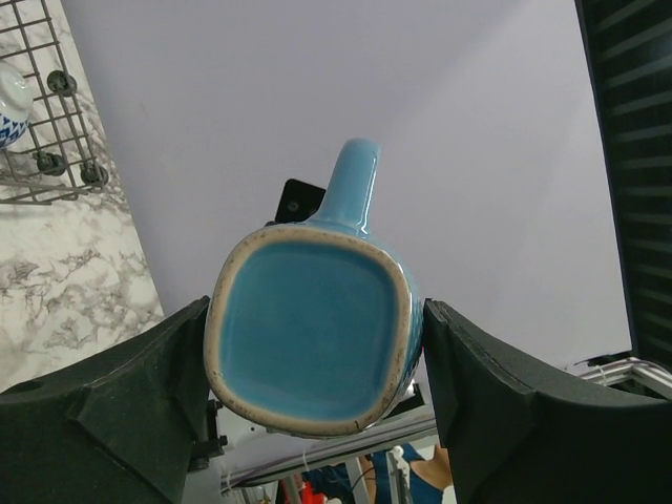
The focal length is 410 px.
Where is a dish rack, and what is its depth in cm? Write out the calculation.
Location: (49, 167)
Edge pixels: (54, 27), (54, 201)
Size in pixels = 201 − 27 = 174 px
Actual size ≈ 22.9 cm
Depth = focal length × actual size ÷ size in pixels = 410 × 22.9 ÷ 174 = 54.0 cm
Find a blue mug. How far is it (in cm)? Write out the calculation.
Location: (313, 328)
Edge pixels: (206, 326), (406, 272)
Size in pixels = √((406 − 206)² + (326 − 272)²) = 207 px
Actual size ≈ 5.9 cm
Depth = focal length × actual size ÷ size in pixels = 410 × 5.9 ÷ 207 = 11.7 cm
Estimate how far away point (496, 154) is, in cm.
82.8
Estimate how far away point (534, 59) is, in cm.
81.2
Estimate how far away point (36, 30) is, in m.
0.641
